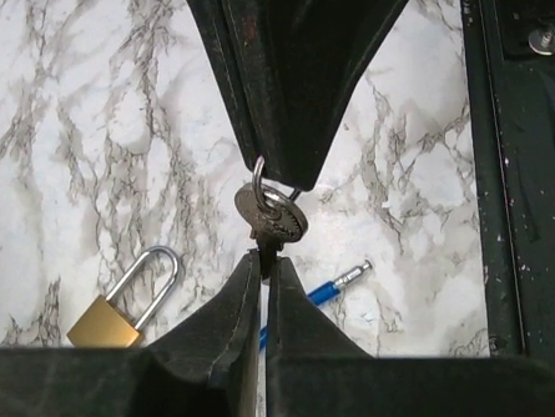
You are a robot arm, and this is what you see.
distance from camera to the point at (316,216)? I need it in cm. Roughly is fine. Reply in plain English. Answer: The point at (316,216) lies at roughly 42 cm from the camera.
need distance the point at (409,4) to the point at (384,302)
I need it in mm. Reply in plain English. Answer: Going straight from the point at (409,4) to the point at (384,302) covers 290 mm.
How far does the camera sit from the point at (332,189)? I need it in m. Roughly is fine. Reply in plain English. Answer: Relative to the camera, the point at (332,189) sits at a depth of 0.42 m.
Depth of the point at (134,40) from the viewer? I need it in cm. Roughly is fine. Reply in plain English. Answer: The camera sees the point at (134,40) at a depth of 55 cm.
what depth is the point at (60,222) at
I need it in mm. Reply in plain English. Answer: Measured from the camera, the point at (60,222) is 486 mm away.
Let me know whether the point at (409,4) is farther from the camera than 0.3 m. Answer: yes
